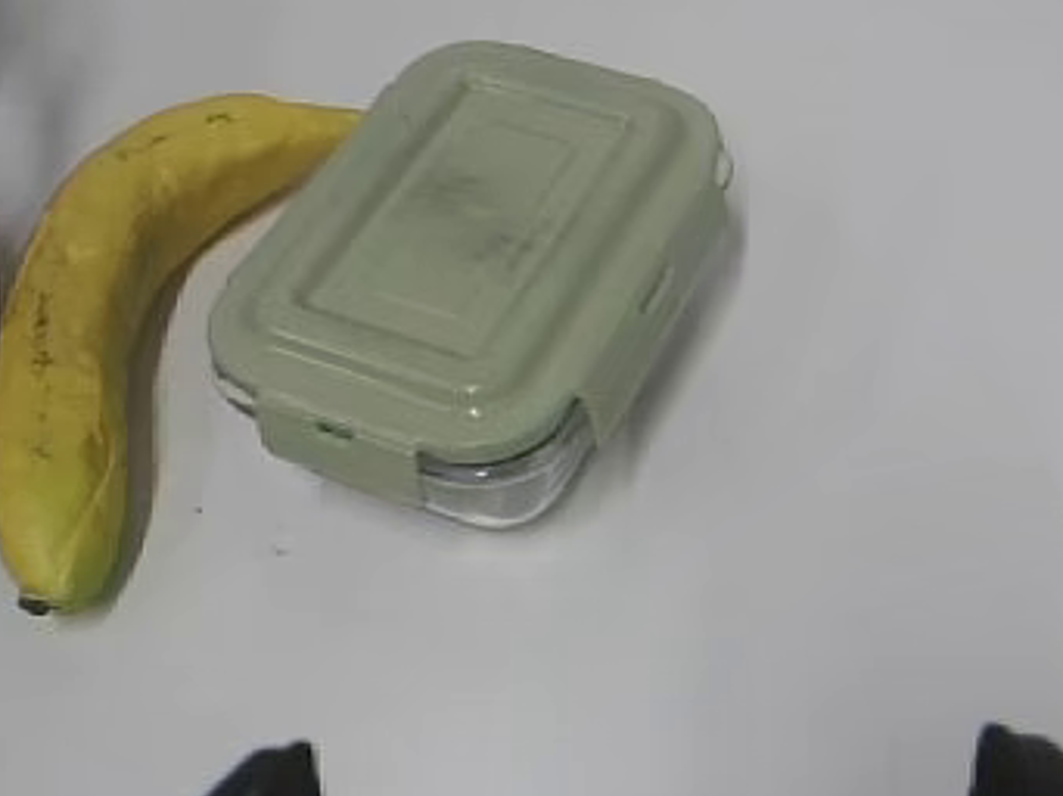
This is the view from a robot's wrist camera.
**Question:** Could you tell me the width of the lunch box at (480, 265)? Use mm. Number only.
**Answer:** 106

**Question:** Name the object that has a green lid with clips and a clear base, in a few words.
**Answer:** A food storage container

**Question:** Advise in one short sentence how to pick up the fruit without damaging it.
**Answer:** Grip it gently around the middle so it doesn't bruise.

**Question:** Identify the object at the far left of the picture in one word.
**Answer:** Banana

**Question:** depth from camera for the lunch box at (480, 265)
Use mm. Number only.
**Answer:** 397

